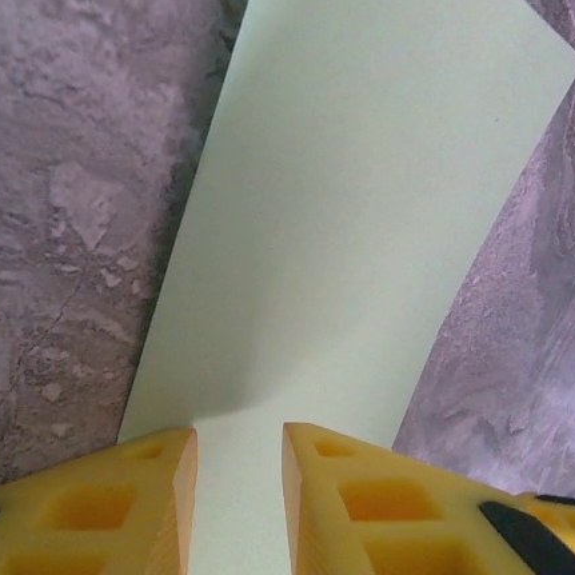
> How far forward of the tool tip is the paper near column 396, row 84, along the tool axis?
That'd be 2.7 cm.
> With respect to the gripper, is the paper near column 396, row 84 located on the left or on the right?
Right for the paper near column 396, row 84.
